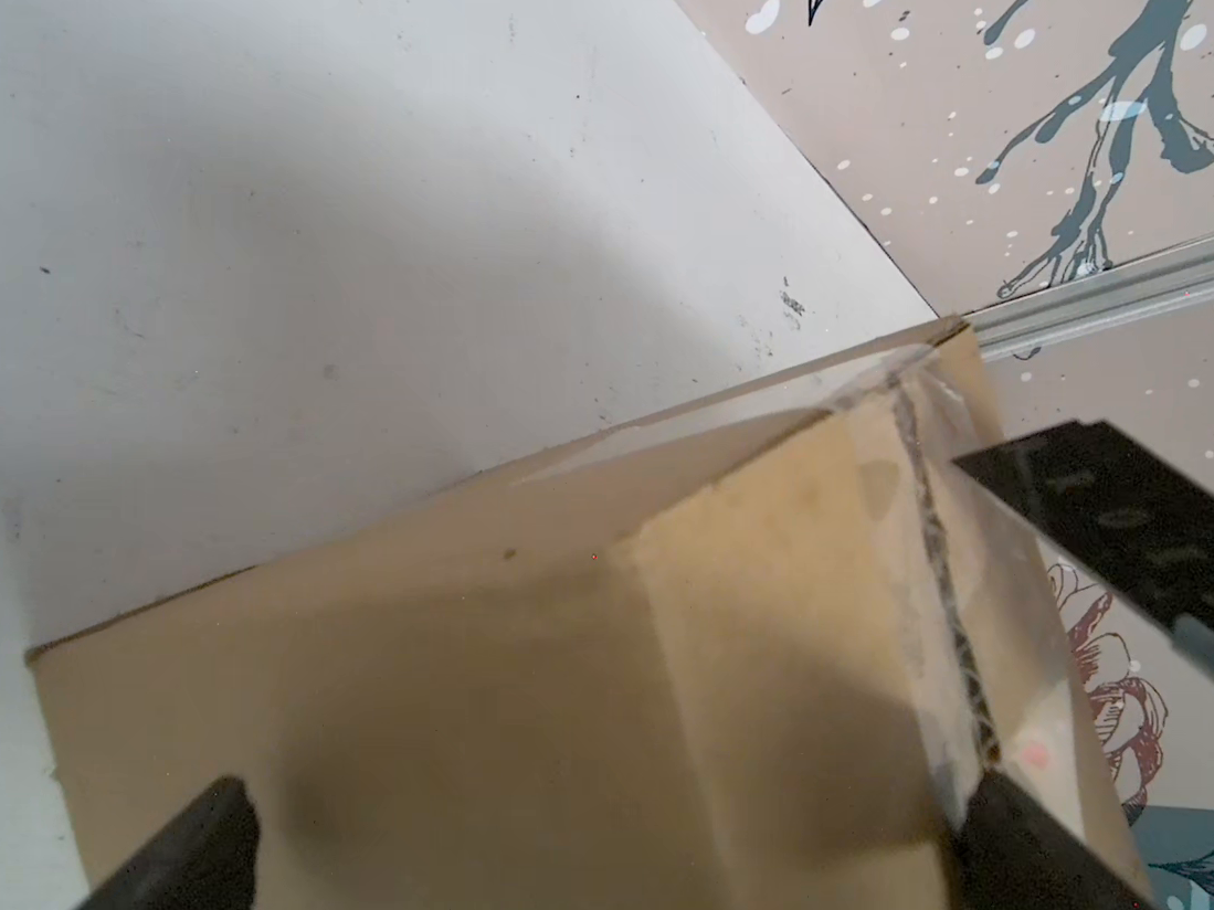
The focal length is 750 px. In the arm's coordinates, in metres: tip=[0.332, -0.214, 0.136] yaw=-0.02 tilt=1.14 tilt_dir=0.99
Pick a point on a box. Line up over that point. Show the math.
Box: pixel (588, 717)
Going straight down, the gripper lands at: (596, 811)
Error right in the image ~ -0.029 m
Error up in the image ~ 0.010 m
Image right, in the arm's axes = (cos(yaw), sin(yaw)) = (cos(-0.02), sin(-0.02)) = (1.000, -0.020)
Image up, in the arm's axes = (-sin(yaw), cos(yaw)) = (0.020, 1.000)
Move = error right * image right + error up * image up = -0.029 * (1.000, -0.020) + 0.010 * (0.020, 1.000) = (-0.029, 0.011) m
Goal = tip + move = (0.332, -0.214) + (-0.029, 0.011) = (0.303, -0.203) m
Length of the move = sqrt((-0.029)**2 + 0.011**2) = 0.031 m
Already lined up (within 0.02 m)? 0.031 >= 0.02, so no
